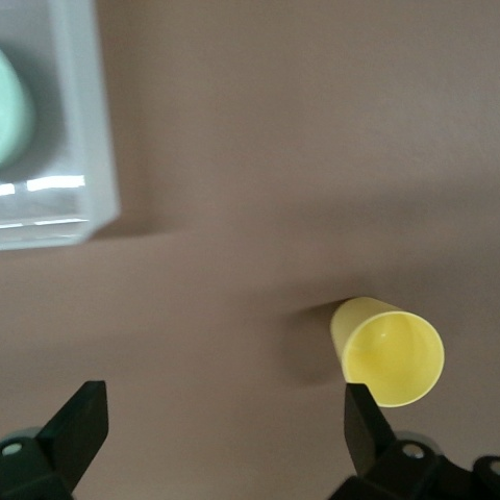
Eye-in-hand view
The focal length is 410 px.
Estimate the left/right move needed to align the gripper with the cup. Give it in inches. Roughly is fine. Answer in a sentence.
It's 5 in right.
How far ahead, along the approach direction, is the cup from the gripper fingers? Give it in inches. Roughly is fine. Tell me briefly.
Looks like 7 in.
